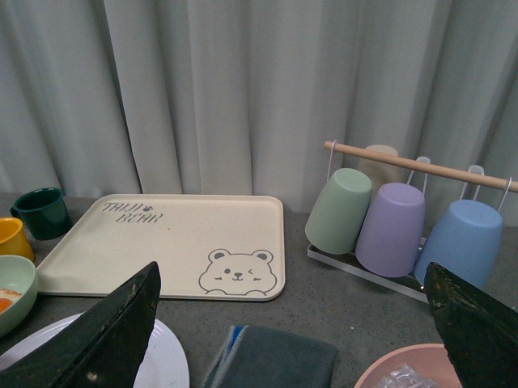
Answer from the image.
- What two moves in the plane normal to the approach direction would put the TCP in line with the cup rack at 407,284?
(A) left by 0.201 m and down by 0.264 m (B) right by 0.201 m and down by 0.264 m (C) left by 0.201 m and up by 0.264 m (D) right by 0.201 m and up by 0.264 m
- B
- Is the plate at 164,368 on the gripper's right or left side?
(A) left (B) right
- A
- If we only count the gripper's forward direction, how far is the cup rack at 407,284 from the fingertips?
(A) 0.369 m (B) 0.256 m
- B
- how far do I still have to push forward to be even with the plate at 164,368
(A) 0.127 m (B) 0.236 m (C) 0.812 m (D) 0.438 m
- A
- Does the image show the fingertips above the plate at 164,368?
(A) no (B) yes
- B
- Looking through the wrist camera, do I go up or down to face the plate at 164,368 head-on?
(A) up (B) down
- B
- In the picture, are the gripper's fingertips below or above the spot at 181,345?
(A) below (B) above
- B
